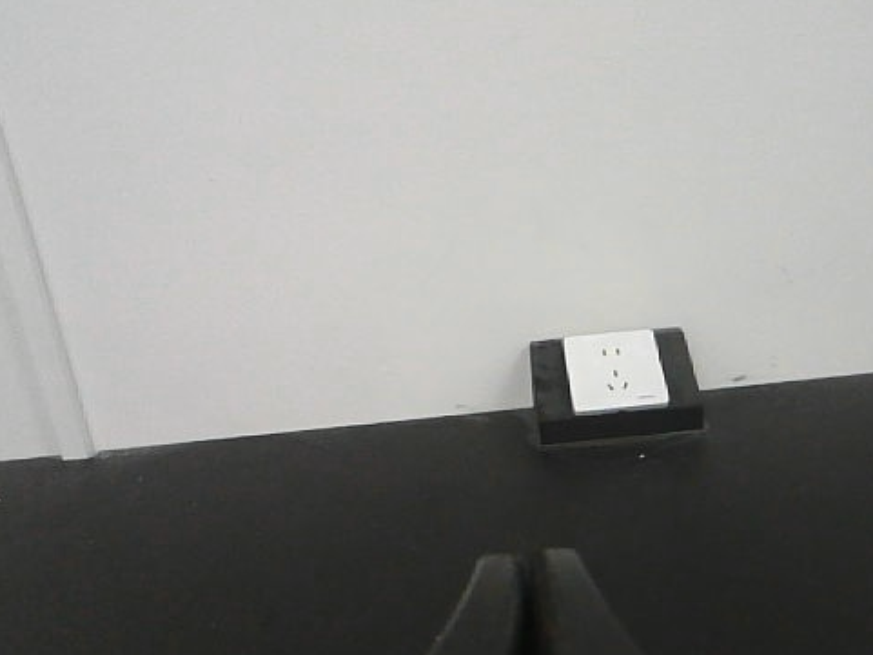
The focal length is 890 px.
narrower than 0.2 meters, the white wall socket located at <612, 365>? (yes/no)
Yes
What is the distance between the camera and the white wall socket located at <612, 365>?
0.806 meters
